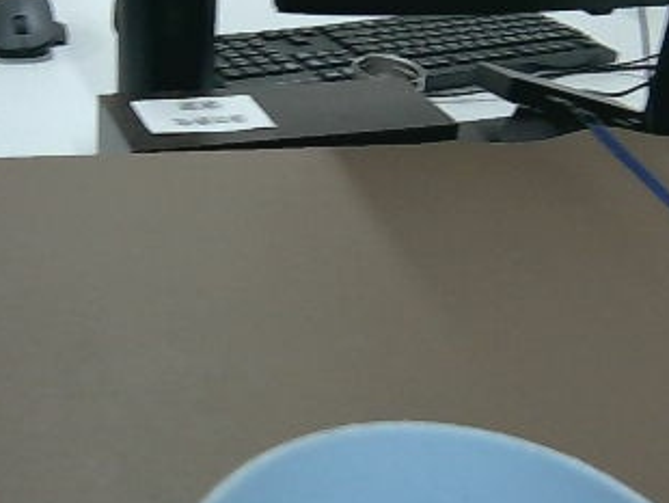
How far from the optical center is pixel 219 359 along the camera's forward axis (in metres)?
0.379

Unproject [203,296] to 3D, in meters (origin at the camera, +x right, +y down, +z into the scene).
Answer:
(-0.054, 0.018, 0.413)

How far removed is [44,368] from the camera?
1.184 feet

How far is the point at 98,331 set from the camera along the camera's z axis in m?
0.383

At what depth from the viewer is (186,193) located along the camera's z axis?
0.489 m

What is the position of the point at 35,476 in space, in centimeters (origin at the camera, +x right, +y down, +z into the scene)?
(-9.3, 6.9, 31.5)

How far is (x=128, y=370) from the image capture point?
366 mm

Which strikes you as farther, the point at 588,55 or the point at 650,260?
the point at 588,55

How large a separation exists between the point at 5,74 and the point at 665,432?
65.6 cm

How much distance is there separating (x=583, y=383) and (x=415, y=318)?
0.239 feet

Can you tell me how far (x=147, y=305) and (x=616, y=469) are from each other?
0.618 ft

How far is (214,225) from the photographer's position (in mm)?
466

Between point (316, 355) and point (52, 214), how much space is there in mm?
148

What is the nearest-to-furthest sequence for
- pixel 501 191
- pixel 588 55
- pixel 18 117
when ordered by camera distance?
pixel 501 191
pixel 18 117
pixel 588 55

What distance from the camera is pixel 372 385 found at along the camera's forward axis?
1.245 ft

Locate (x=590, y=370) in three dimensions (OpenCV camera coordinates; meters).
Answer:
(0.104, 0.048, 0.408)

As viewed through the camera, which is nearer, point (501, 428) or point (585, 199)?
point (501, 428)

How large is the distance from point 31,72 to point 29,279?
50.1cm

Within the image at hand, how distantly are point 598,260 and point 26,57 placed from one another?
23.38 inches

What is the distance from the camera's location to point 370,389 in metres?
0.377

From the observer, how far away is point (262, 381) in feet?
1.217

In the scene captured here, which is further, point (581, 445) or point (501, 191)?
point (501, 191)

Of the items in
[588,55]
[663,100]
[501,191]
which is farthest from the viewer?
[588,55]
